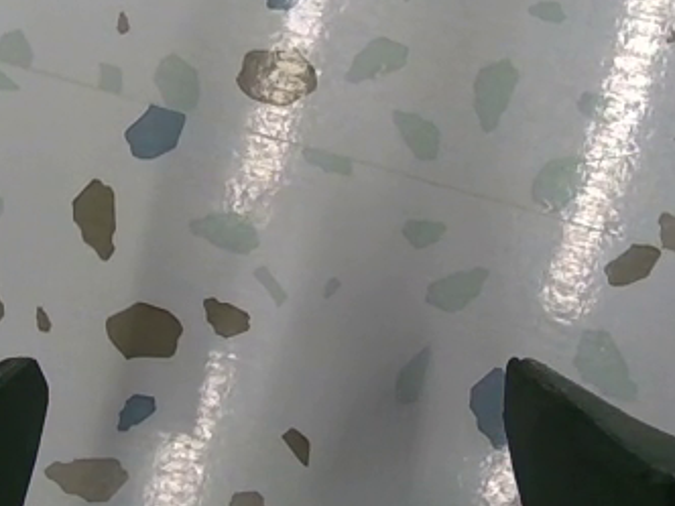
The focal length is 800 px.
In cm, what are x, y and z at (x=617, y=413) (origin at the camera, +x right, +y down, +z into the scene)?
(4.0, 2.3, 11.5)

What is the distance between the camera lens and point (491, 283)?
7.65 inches

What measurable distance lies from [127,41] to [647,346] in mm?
147

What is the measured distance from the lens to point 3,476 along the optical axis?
12.6 centimetres

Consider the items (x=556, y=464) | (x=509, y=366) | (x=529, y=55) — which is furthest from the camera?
(x=529, y=55)

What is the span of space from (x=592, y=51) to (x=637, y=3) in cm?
1.5

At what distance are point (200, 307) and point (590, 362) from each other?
0.097 meters

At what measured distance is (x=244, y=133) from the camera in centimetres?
19.3

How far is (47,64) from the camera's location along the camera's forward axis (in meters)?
0.193

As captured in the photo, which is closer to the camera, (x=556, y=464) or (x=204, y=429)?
(x=556, y=464)

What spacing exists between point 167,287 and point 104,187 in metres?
0.029

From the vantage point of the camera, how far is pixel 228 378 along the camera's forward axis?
19.7 cm

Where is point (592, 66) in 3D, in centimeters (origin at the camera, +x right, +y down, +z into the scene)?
(6.1, -4.5, 19.0)

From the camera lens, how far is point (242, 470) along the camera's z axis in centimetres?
19.9

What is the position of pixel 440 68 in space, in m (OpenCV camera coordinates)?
(0.025, -0.044, 0.191)

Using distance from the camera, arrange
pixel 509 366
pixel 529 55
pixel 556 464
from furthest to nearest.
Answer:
pixel 529 55
pixel 509 366
pixel 556 464

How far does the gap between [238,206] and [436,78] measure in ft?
0.187

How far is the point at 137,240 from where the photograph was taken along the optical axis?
195 mm

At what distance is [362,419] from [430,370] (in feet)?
0.068

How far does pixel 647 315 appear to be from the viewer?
19.4cm

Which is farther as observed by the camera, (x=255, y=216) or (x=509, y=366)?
(x=255, y=216)

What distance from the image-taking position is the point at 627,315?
19.4 centimetres

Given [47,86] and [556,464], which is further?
[47,86]
